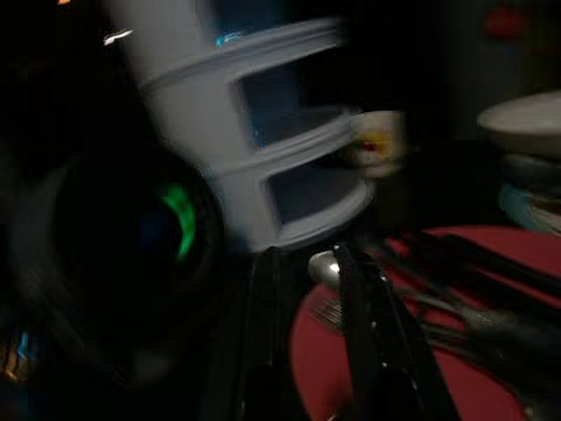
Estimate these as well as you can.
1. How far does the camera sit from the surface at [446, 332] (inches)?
around 8.6 inches
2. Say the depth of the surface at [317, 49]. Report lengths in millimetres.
around 366 millimetres
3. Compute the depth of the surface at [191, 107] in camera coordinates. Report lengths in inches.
around 13.6 inches
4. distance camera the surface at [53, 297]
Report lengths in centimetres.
around 22.7 centimetres
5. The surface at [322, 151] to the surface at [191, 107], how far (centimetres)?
around 13.9 centimetres
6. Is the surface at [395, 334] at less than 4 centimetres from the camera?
no
